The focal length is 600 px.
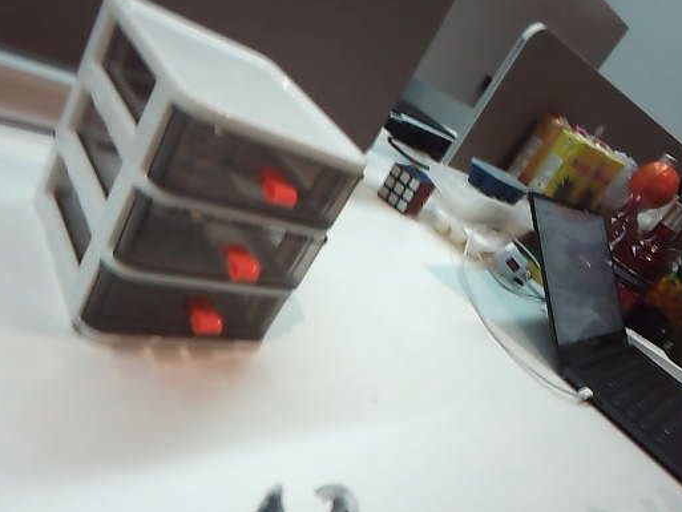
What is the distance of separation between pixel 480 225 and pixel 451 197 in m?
0.07

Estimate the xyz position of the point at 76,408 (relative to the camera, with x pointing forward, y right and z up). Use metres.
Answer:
(0.322, -0.139, -0.080)

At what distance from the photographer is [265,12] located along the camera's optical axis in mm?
708

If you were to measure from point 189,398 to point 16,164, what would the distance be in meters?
0.26

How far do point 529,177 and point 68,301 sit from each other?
1.00 metres

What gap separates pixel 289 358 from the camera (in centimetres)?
45.7

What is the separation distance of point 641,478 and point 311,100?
59.8cm

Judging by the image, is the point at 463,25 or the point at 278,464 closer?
the point at 278,464

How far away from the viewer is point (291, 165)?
1.200 feet

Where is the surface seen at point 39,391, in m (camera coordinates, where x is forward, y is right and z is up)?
(0.320, -0.156, -0.071)

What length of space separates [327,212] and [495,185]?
623 millimetres

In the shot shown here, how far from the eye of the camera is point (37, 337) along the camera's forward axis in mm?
352

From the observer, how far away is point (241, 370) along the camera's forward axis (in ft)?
1.37

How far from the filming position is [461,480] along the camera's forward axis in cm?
43.5

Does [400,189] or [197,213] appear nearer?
[197,213]

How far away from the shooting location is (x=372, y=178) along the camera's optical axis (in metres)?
1.04

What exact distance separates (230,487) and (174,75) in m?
0.22

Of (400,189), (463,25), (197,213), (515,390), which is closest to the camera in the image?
(197,213)

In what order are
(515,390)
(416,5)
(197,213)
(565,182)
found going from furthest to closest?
(565,182), (416,5), (515,390), (197,213)

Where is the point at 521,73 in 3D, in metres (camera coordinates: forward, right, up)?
(1.131, 0.339, 0.341)

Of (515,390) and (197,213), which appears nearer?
(197,213)

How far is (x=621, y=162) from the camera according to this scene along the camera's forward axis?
118.0 centimetres

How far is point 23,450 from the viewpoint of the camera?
0.945 feet
